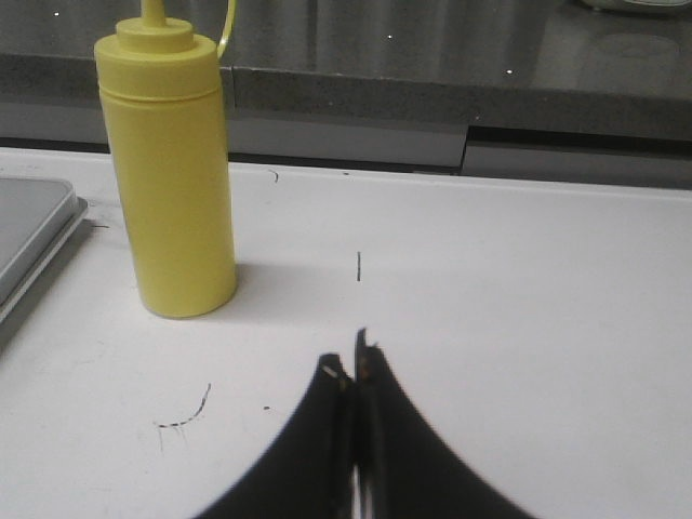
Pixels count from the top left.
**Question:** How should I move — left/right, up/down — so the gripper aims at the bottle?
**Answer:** Approximately 94 millimetres left and 7 millimetres up.

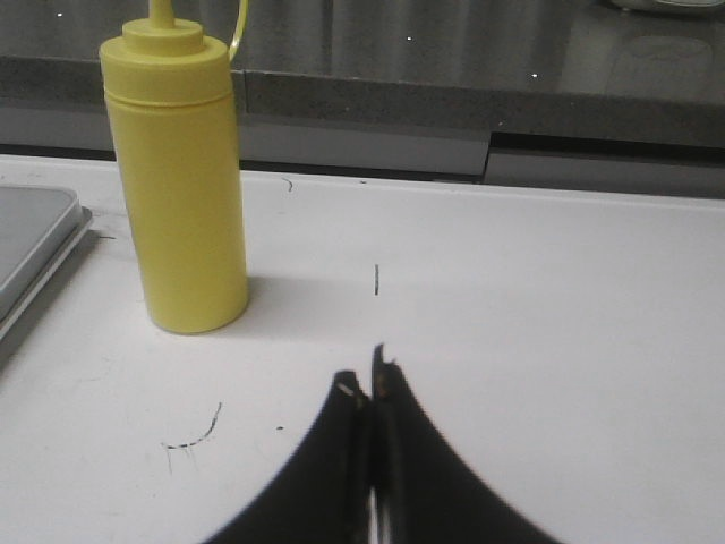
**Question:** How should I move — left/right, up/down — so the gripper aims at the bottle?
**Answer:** Approximately 96 millimetres left and 7 millimetres up.

